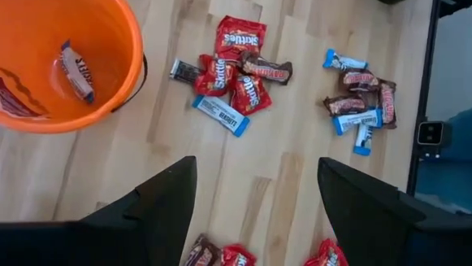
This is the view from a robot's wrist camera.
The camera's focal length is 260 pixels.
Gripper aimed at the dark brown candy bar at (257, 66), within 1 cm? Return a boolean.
False
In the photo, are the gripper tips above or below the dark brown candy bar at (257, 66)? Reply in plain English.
The gripper tips appear below the dark brown candy bar at (257, 66) in the photo.
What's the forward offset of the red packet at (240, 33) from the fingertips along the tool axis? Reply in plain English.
The remaining forward travel before the fingers are even with the red packet at (240, 33) is 35.5 cm.
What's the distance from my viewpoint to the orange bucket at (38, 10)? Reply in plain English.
In this image, the depth of the orange bucket at (38, 10) is roughly 29.1 cm.
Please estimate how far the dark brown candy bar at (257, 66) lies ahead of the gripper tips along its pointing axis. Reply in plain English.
Moving straight along its axis, the tool tip reaches the level of the dark brown candy bar at (257, 66) after 33.0 cm.
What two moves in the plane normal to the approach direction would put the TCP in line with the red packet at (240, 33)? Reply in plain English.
Relative to where the gripper currently aims, the red packet at (240, 33) lies 0.1 cm to the left and 4.4 cm up.
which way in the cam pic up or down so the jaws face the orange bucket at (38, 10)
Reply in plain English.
For pointing at the orange bucket at (38, 10), the required shift in the wrist image is up.
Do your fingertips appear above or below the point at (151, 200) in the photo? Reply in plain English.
In the photo, the fingertips are above the point at (151, 200).
